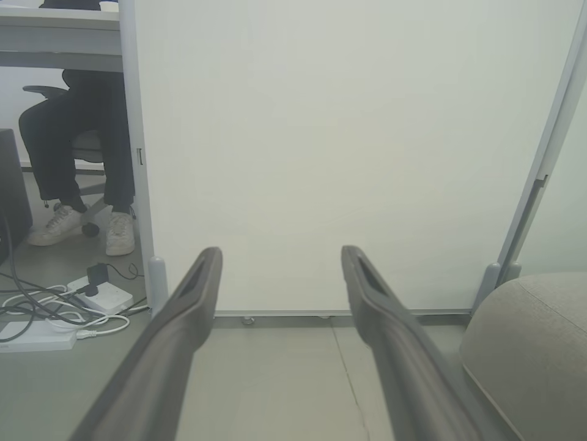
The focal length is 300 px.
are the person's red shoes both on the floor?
The shoes are white, not red.
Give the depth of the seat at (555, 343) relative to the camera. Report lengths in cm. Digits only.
44.8
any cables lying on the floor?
Yes, at lower left.
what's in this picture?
A gripper's two fingers point at a large plain white panel, with someone sitting at a desk on the left, tangled cables on the floor and a rounded light grey piece of furniture at lower right.
